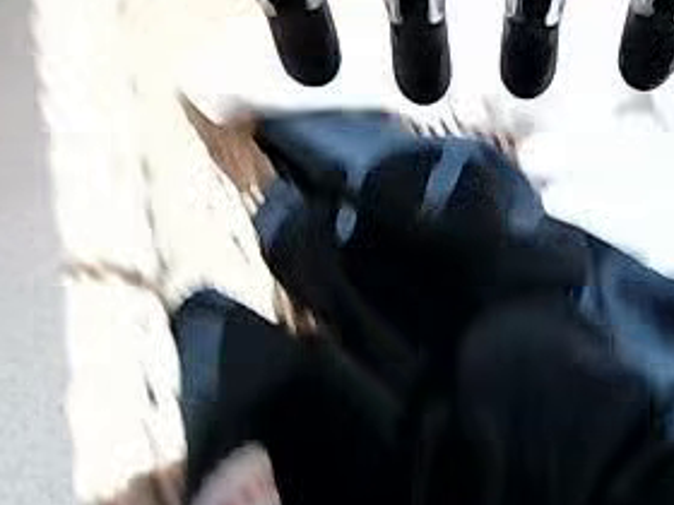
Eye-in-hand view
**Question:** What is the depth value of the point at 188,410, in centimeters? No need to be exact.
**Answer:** Depth: 17 centimeters.

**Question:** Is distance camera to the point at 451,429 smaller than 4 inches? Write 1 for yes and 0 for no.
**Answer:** 0

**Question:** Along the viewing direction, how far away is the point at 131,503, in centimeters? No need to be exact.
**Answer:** Somewhere near 15 centimeters.

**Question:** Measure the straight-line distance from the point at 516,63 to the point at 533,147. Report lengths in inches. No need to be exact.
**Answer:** roughly 4 inches

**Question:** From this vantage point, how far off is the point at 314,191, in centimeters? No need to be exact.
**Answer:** The camera is 21 centimeters from the point at 314,191.

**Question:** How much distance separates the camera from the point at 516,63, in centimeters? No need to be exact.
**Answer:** The point at 516,63 sits about 16 centimeters away.

